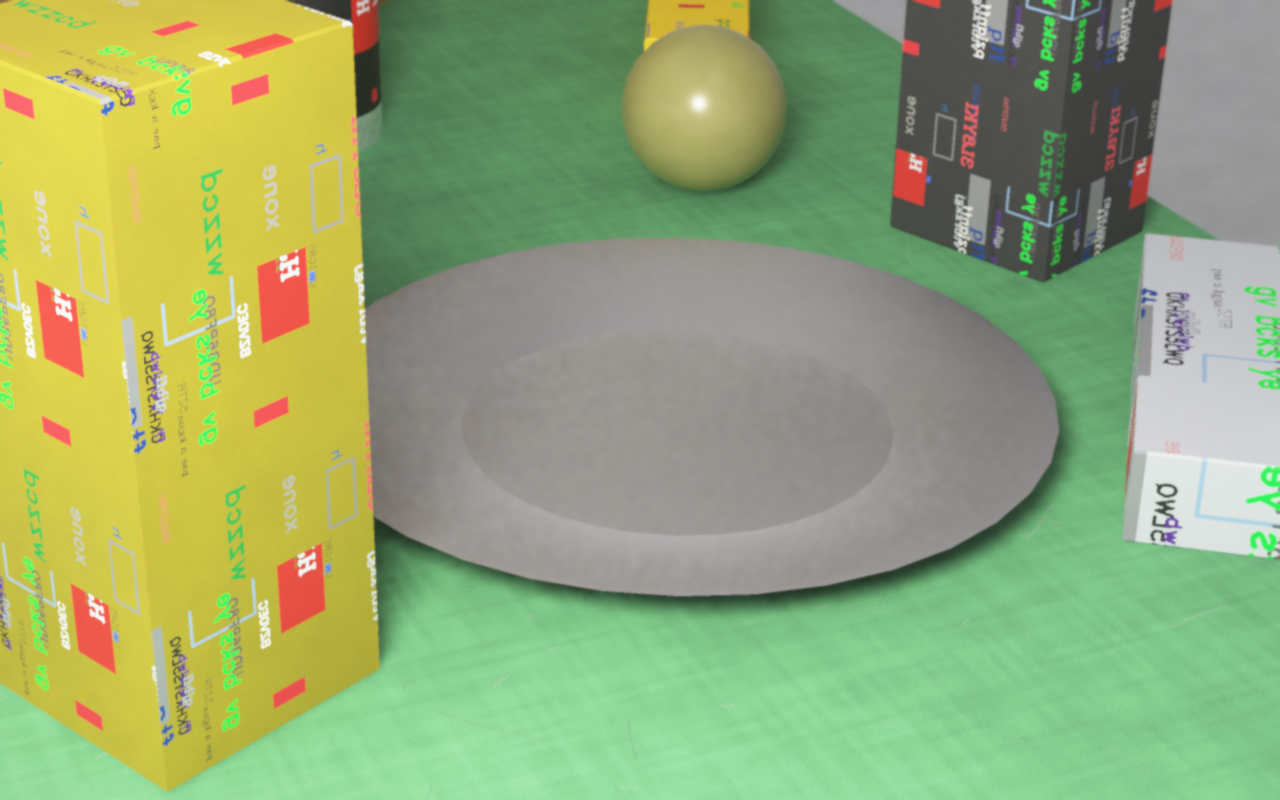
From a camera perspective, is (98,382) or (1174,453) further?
(1174,453)

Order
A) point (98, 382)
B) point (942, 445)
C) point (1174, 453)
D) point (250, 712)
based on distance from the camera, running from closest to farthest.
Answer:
point (98, 382) < point (250, 712) < point (1174, 453) < point (942, 445)

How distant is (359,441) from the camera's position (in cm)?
60.5

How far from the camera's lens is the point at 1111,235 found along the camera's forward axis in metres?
0.900

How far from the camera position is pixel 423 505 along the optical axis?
0.696 m

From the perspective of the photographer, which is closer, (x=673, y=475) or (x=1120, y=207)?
(x=673, y=475)

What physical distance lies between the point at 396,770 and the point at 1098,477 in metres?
0.264

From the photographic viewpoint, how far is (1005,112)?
2.820ft

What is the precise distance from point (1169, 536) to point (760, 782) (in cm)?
17.6

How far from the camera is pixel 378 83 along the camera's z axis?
0.982 meters

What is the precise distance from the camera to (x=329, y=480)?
1.971 ft

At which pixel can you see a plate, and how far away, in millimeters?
[694,416], 768 millimeters

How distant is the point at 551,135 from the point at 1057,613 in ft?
1.320

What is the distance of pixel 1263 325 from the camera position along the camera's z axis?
0.773 metres

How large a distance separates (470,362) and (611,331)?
0.188 ft

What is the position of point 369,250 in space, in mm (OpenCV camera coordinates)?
(-104, -57, 890)

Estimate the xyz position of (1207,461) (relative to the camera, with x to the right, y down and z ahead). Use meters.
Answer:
(0.169, 0.018, 0.692)

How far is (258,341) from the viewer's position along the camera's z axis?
1.853ft
